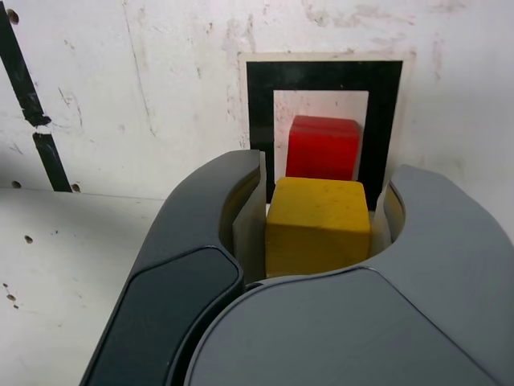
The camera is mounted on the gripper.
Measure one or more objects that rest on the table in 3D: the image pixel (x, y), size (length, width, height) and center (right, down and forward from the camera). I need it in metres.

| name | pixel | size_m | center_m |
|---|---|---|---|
| red block | [323, 148] | [0.040, 0.031, 0.038] | [0.042, -0.031, 0.203] |

